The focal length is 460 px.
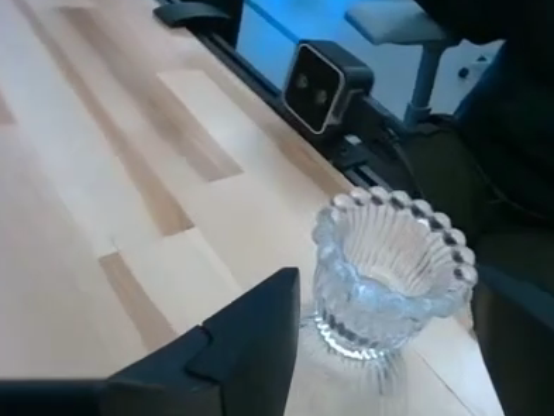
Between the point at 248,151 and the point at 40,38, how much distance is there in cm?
17.8

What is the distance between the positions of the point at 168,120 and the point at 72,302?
144mm

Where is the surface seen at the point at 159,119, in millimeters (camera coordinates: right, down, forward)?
(-72, -56, 303)

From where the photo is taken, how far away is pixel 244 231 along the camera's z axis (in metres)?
0.243

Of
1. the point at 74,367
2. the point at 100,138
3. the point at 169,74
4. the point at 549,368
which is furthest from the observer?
the point at 169,74

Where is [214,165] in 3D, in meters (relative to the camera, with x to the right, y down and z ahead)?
(-0.035, -0.025, 0.279)

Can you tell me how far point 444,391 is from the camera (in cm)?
19.3

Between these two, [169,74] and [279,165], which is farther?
[169,74]

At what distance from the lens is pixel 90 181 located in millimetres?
250

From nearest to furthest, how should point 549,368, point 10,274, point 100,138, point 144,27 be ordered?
1. point 549,368
2. point 10,274
3. point 100,138
4. point 144,27

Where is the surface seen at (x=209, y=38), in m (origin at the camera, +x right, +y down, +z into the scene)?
(-0.057, -0.147, 0.411)

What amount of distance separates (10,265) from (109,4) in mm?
297

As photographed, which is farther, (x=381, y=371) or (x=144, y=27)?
(x=144, y=27)

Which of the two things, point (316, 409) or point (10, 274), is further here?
point (10, 274)

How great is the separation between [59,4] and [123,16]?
46 millimetres

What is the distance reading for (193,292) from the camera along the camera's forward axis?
8.24 inches

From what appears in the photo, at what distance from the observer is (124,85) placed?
0.324m

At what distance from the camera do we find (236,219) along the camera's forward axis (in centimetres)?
24.9

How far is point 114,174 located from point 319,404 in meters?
0.159

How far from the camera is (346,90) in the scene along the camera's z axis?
0.272 metres

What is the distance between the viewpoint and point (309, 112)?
29.6 cm

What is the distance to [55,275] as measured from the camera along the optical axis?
0.667 feet

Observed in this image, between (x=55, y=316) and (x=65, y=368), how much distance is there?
0.92 inches
